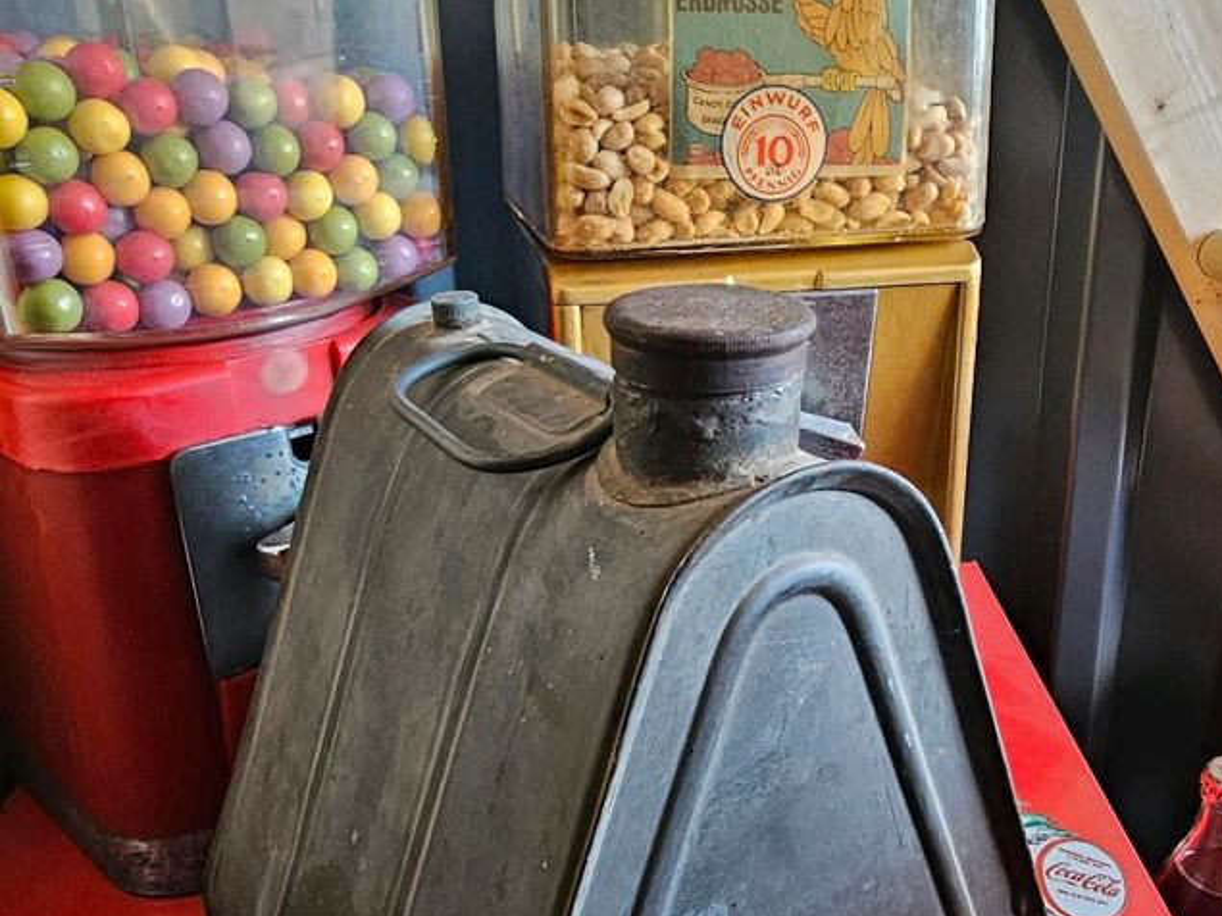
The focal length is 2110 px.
Nearer to camera: the vintage metal oil can, or the krinkly label at pixel x=789, y=12?
Answer: The vintage metal oil can
How far back from the lens is the yellow vending machine cabinet (mm)?
Answer: Approximately 941 millimeters
how far apart the yellow vending machine cabinet at pixel x=853, y=349 and the vintage metal oil can at pixel x=624, y=832
[mm]
Answer: Approximately 372 millimeters
